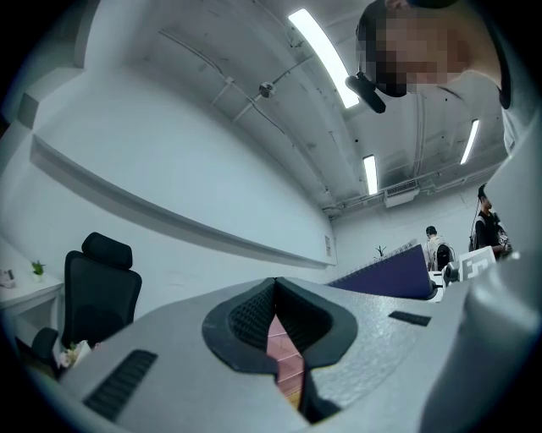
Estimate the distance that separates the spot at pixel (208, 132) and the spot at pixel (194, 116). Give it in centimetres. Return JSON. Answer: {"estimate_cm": 28}
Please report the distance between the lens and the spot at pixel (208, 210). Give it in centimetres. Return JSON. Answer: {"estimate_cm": 107}
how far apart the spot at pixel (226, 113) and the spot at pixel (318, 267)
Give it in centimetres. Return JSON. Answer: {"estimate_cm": 358}
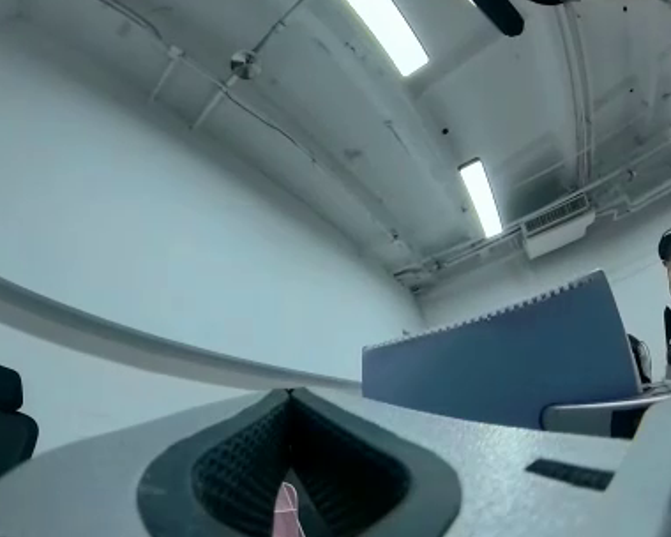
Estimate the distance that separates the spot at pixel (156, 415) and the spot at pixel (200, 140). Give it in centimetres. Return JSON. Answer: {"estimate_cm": 193}
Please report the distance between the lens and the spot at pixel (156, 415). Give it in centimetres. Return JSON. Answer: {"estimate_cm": 104}
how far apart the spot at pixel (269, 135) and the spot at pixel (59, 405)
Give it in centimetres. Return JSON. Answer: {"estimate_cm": 226}
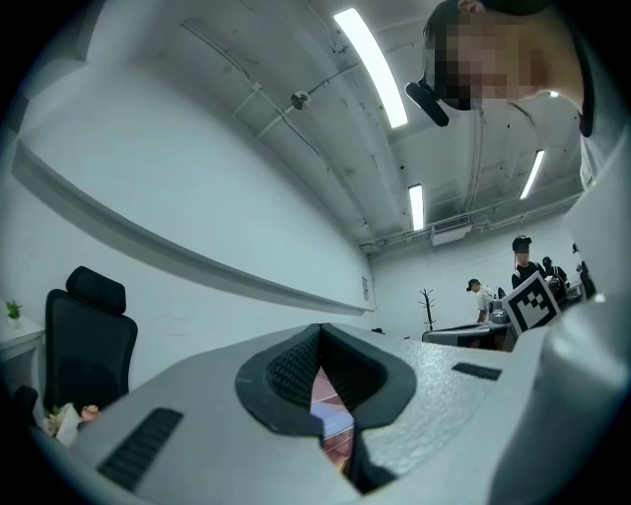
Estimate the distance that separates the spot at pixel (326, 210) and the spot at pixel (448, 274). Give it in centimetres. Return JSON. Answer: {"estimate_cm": 358}
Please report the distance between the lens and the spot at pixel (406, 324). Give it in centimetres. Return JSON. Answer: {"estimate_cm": 327}
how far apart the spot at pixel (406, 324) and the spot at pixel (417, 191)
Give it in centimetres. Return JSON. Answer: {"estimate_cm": 318}
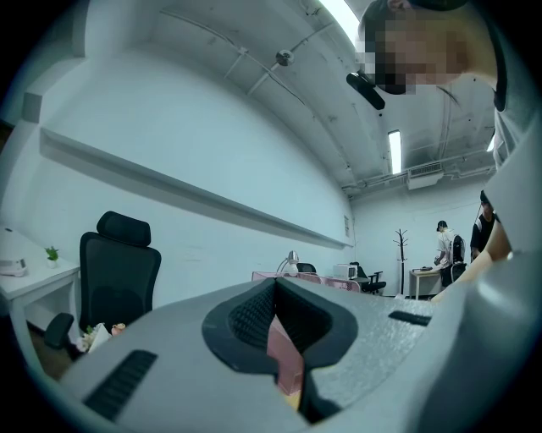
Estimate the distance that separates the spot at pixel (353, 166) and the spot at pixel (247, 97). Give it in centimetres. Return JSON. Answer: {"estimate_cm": 288}
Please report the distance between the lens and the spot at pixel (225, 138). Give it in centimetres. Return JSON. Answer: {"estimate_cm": 108}
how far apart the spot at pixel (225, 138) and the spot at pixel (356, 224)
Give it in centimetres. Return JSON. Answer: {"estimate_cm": 420}
